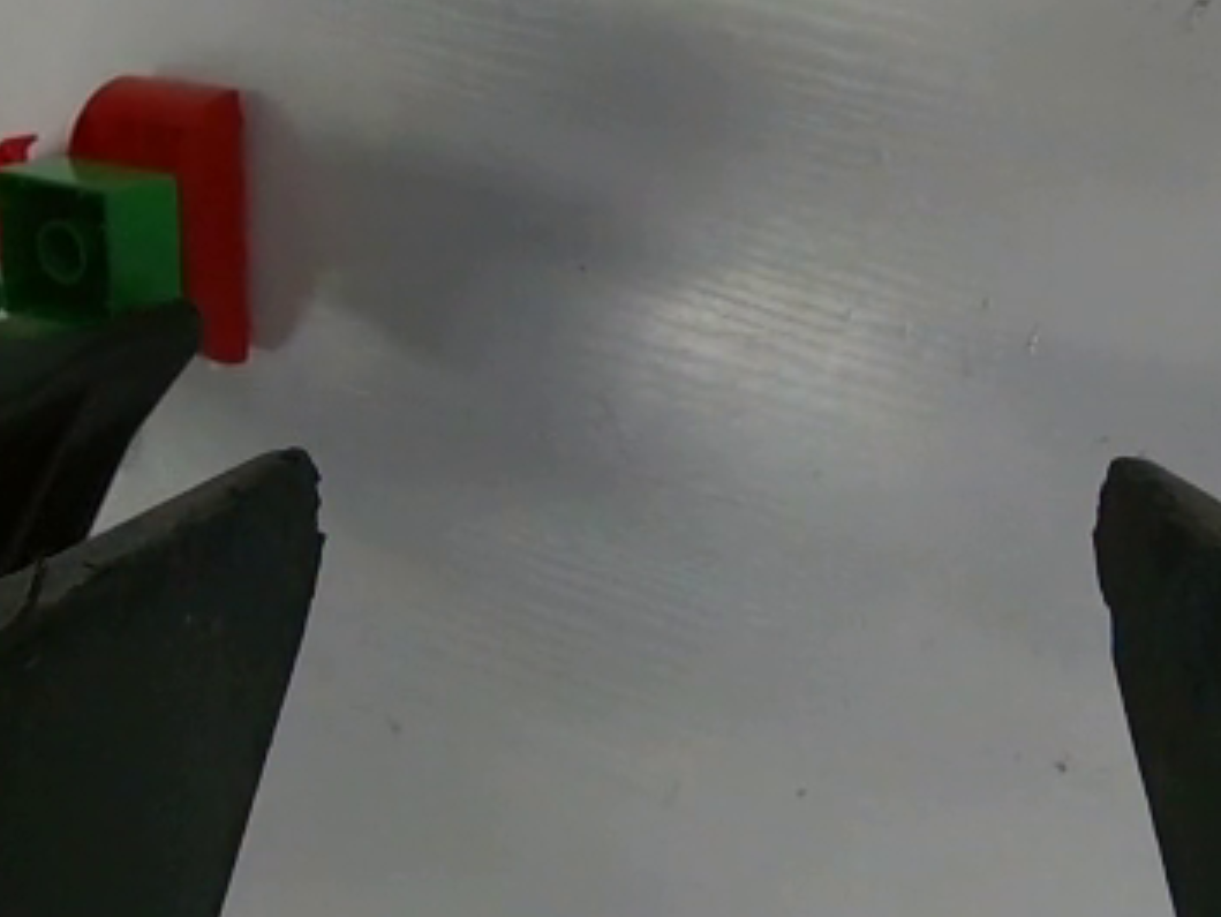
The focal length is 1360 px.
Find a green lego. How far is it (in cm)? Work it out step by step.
Position in the image: (88, 230)
Edge pixels: (0, 244), (176, 237)
Span in the image = sqrt((176 - 0)^2 + (244 - 237)^2) = 176 px
Actual span: about 3.7 cm
Depth = focal length * actual span / span in the image = 1360 * 3.7 / 176 = 28.6 cm
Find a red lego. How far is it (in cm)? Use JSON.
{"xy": [174, 126], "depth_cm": 28.8}
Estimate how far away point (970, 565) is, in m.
0.269
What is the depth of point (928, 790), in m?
0.286
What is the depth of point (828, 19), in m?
0.251
